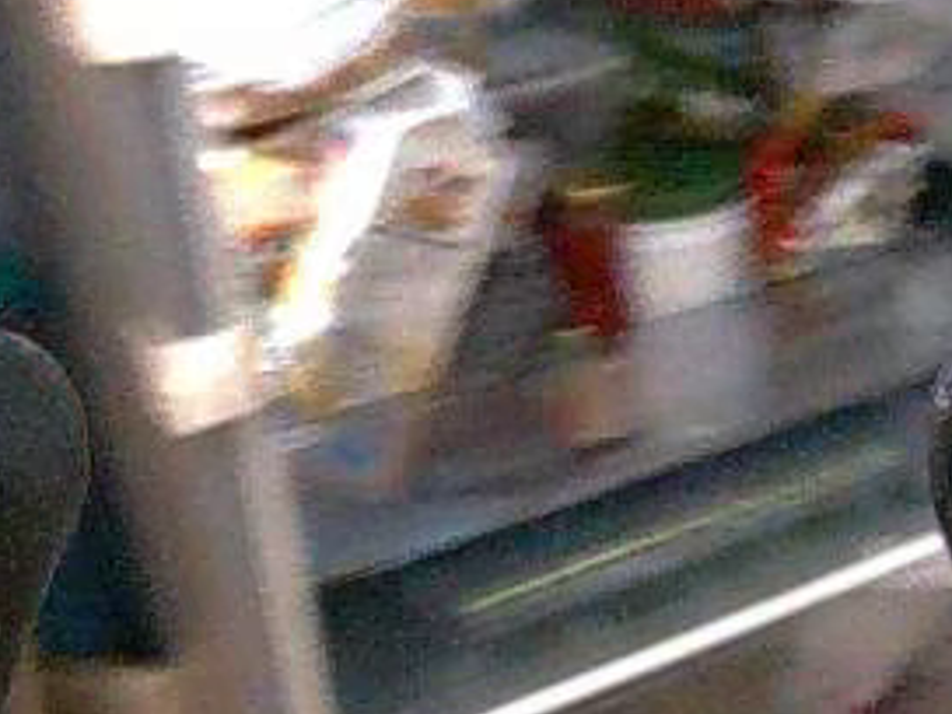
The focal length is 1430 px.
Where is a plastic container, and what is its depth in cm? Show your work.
Position in the image: (677, 264)
Edges: (625, 275), (751, 245)
Size in the image = √((751 - 625)² + (275 - 245)²) = 130 px
True size ≈ 7.2 cm
Depth = focal length · true size / size in the image = 1430 · 7.2 / 130 = 79.2 cm
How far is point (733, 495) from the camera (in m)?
0.789
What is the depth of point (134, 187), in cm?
48.6
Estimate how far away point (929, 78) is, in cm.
79.7
